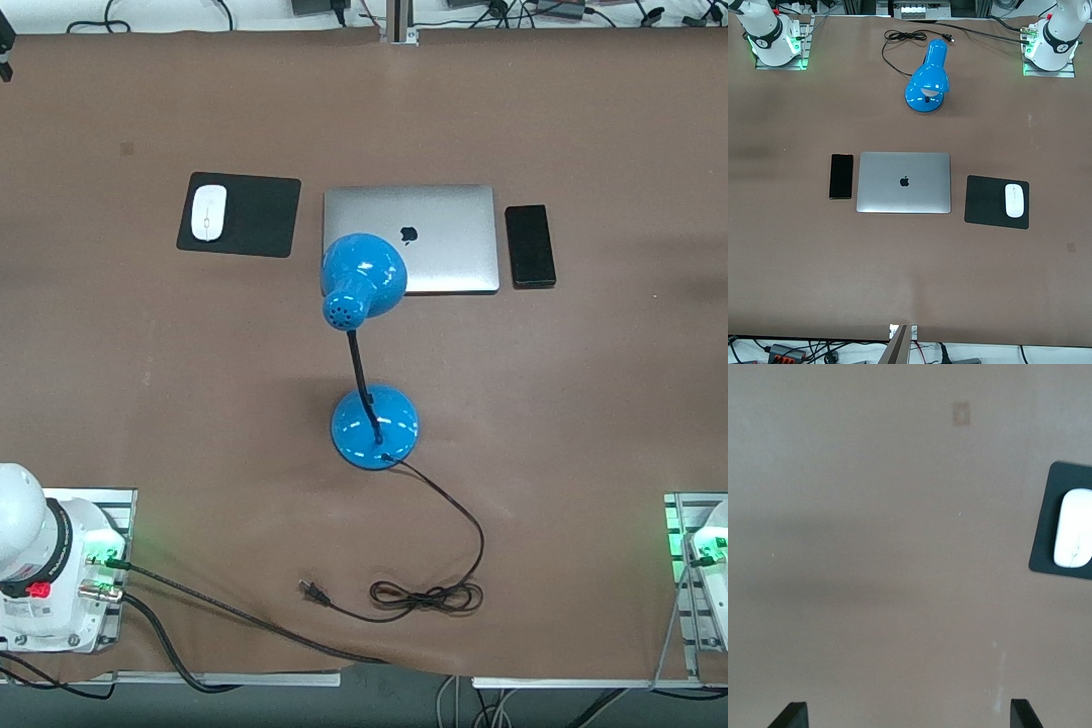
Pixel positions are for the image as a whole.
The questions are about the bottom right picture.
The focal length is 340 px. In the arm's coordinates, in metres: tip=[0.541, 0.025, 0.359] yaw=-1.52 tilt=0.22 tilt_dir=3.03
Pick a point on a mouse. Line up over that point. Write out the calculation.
Mouse: at (1077, 528)
Going straight down, the gripper lands at: (934, 544)
Error right in the picture ≈ 0.203 m
Error up in the picture ≈ 0.027 m
Picture right, in the arm's axes = (cos(yaw), sin(yaw)) = (cos(-1.52), sin(-1.52)) = (0.051, -0.999)
Picture up, in the arm's axes = (-sin(yaw), cos(yaw)) = (0.999, 0.051)
Move = error right × picture right + error up × picture up = 0.203 × (0.051, -0.999) + 0.027 × (0.999, 0.051) = (0.037, -0.201) m
New position = tip + move = (0.541, 0.025) + (0.037, -0.201) = (0.578, -0.176) m
Length of the move = √(0.037² + (-0.201)²) = 0.204 m
Lined up before the move (within 0.02 m)? 0.204 ≥ 0.02, so no
